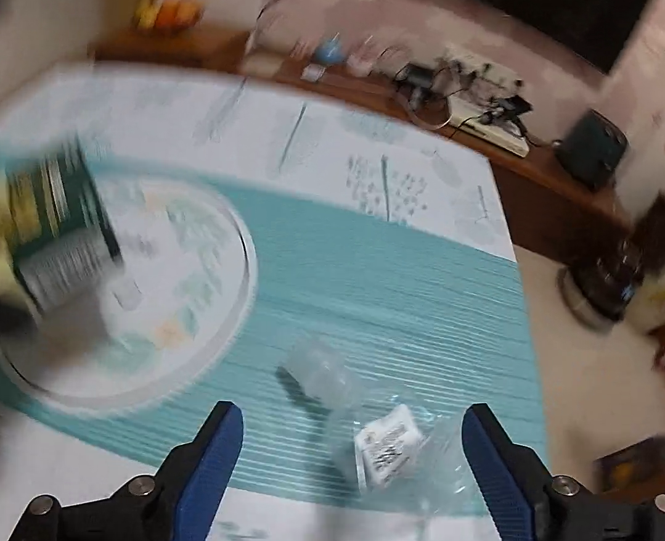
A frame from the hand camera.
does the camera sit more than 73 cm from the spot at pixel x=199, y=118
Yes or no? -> no
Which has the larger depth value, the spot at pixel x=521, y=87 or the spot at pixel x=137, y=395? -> When the spot at pixel x=521, y=87 and the spot at pixel x=137, y=395 are compared by camera distance, the farther is the spot at pixel x=521, y=87.
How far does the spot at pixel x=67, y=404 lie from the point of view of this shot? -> Seen from the camera, the spot at pixel x=67, y=404 lies at a depth of 16.5 cm.
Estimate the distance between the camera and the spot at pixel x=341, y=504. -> The spot at pixel x=341, y=504 lies at roughly 16.8 cm from the camera.
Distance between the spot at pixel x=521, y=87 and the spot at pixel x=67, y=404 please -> The distance from the spot at pixel x=521, y=87 to the spot at pixel x=67, y=404 is 178.1 cm.
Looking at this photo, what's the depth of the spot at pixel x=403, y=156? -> The spot at pixel x=403, y=156 sits 40.8 cm from the camera.
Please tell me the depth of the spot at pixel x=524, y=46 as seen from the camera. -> Seen from the camera, the spot at pixel x=524, y=46 lies at a depth of 123.6 cm.
